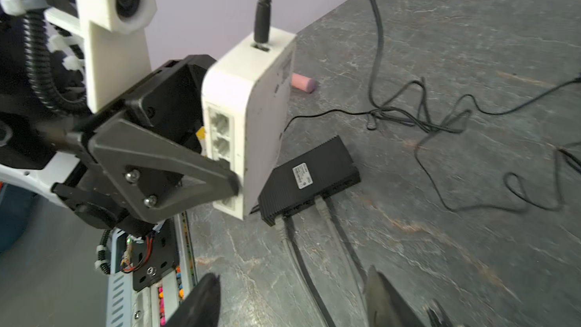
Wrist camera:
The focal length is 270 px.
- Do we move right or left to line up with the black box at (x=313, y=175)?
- Right.
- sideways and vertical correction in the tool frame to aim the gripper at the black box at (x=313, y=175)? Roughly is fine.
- 32 millimeters to the right / 121 millimeters down.
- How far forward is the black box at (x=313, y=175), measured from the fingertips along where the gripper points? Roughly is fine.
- 240 millimeters.
